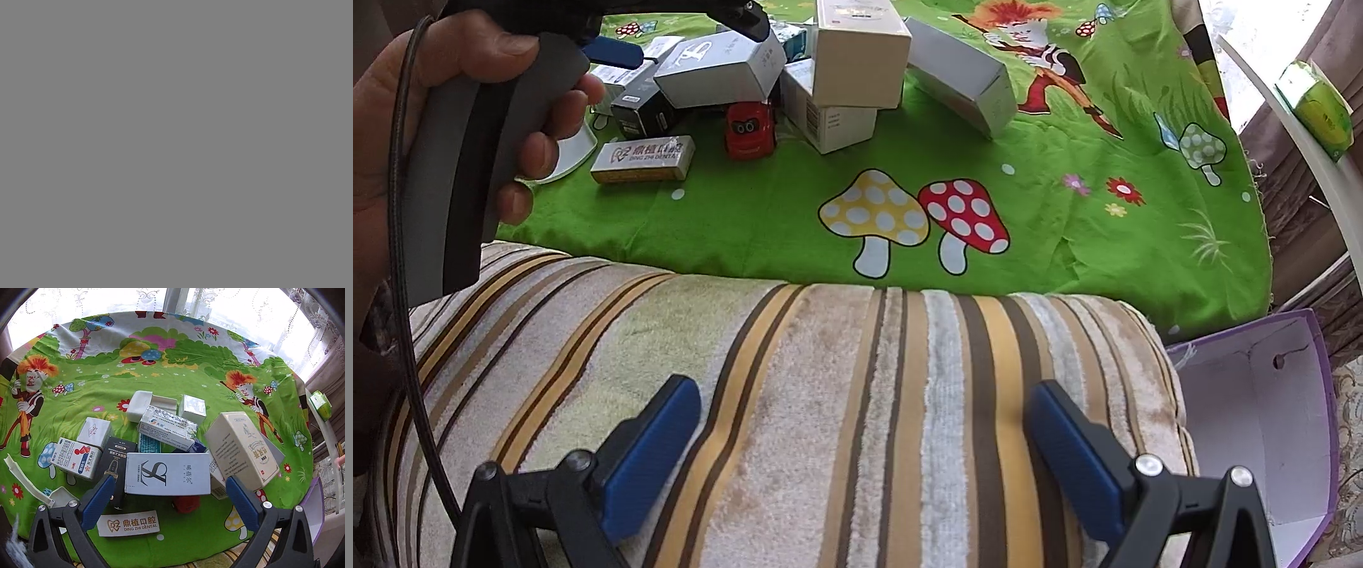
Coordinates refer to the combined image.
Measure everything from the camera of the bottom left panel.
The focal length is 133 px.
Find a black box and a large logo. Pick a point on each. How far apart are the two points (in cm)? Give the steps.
Black box: at (114, 460), depth ≈ 14.4 cm
Large logo: at (158, 471), depth ≈ 12.2 cm
Difference in the image plane ≈ 5.4 cm
Depth difference = 14.4 - 12.2 = 2.2 cm
Straight-line distance = √(difference in the image plane² + depth difference²) = √(5.4² + 2.2²) = 5.8 cm
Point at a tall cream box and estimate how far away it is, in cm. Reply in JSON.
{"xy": [241, 450], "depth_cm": 12.3}
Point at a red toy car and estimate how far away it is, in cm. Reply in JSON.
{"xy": [186, 503], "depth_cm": 14.2}
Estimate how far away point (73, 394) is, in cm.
23.1
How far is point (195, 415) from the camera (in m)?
0.208
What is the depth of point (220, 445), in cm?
15.0
